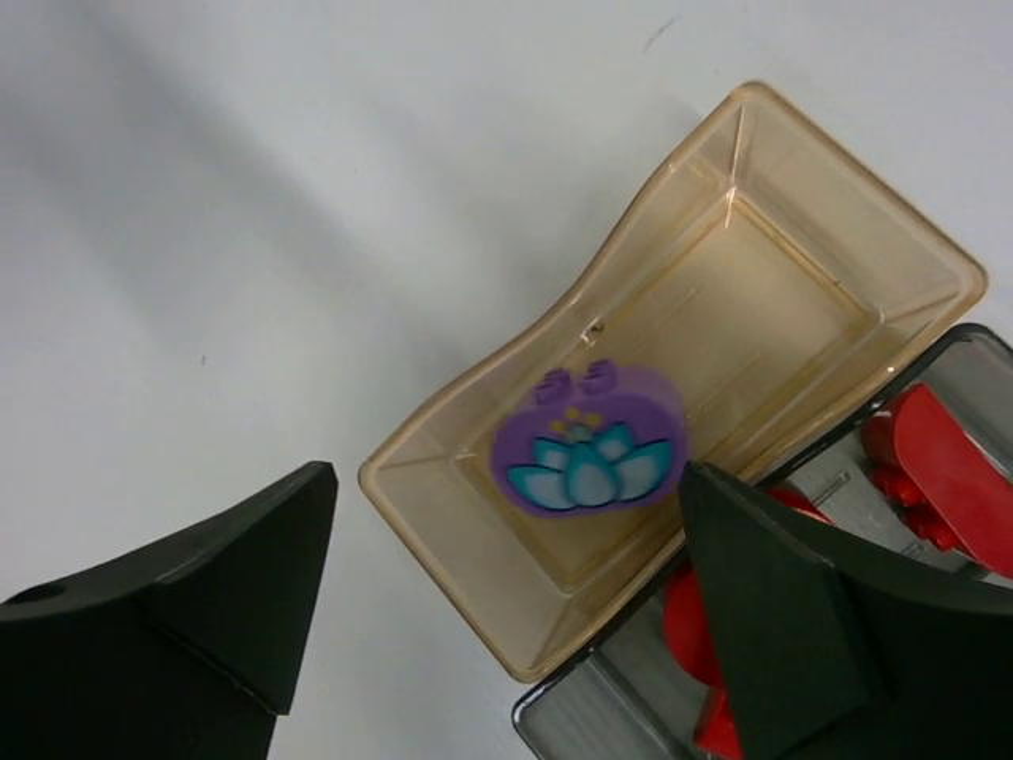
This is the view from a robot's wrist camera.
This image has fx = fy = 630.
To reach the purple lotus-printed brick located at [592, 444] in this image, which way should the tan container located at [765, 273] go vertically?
Down.
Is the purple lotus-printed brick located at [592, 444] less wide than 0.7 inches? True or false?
False.
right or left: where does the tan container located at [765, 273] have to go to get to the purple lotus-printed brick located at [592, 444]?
Left.
